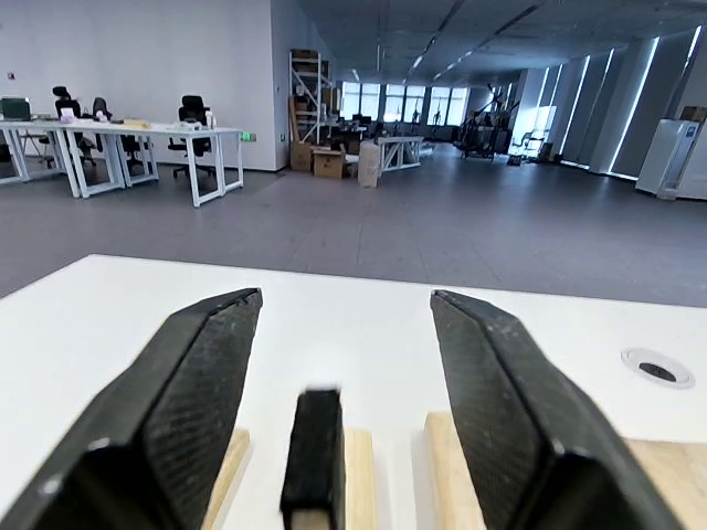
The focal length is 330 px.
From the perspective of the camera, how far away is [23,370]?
0.877 ft

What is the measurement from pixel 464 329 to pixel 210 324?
0.06 m

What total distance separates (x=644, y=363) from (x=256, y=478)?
1.193ft

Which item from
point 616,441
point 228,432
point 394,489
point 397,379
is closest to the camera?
point 616,441

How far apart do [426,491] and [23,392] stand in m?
0.30

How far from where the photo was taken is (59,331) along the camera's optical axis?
31.6 cm

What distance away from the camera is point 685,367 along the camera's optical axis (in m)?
0.32

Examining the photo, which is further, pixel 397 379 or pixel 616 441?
pixel 397 379

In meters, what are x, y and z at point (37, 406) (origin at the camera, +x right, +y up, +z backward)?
(-0.226, -0.089, -0.237)

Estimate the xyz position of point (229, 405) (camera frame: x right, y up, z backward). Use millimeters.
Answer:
(-29, -29, -79)

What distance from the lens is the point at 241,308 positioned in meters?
0.09

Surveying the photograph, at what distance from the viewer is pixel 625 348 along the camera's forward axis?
0.34 m

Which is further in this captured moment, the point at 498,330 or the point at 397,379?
the point at 397,379

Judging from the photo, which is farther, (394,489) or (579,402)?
(394,489)

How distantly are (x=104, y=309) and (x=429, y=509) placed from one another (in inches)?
14.20

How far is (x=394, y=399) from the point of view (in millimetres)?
262

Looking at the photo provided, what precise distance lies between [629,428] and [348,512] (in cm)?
22.8

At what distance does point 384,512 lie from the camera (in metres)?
0.18

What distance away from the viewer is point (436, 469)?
19.0cm

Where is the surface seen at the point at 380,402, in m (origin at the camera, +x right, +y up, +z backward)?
(0.021, -0.092, -0.257)

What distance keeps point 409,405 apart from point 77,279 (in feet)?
1.37

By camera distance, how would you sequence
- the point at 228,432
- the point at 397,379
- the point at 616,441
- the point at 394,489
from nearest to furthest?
the point at 616,441 → the point at 228,432 → the point at 394,489 → the point at 397,379

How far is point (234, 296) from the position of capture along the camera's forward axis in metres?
0.09
